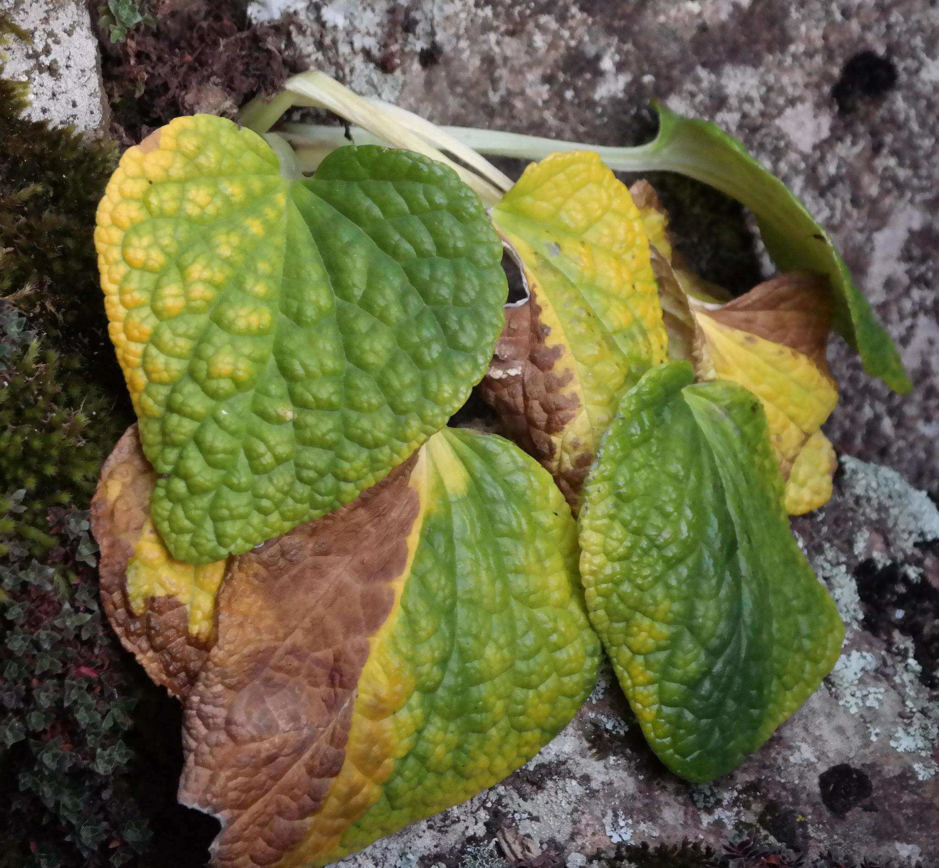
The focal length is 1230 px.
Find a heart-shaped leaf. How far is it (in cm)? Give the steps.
Pixel: (369, 650)
Edge pixels: (185, 733), (576, 557)
Size in the image = √((576 − 185)² + (733 − 557)²) = 429 px
Real size ≈ 10.3 cm
Depth = focal length × real size ÷ size in the image = 1230 × 10.3 ÷ 429 = 29.5 cm
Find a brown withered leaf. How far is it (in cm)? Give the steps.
Pixel: (118, 549)
Edge pixels: (118, 442), (173, 695)
Size in the image = √((173 − 118)² + (695 − 442)²) = 259 px
Real size ≈ 6.0 cm
Depth = focal length × real size ÷ size in the image = 1230 × 6.0 ÷ 259 = 28.5 cm
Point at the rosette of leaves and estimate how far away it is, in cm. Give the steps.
Pixel: (414, 524)
Edge pixels: (127, 377), (831, 602)
Size in the image = √((831 − 127)² + (602 − 377)²) = 739 px
Real size ≈ 17.8 cm
Depth = focal length × real size ÷ size in the image = 1230 × 17.8 ÷ 739 = 29.6 cm
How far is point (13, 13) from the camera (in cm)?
30.4
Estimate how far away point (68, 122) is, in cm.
31.0
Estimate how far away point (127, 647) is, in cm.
28.5
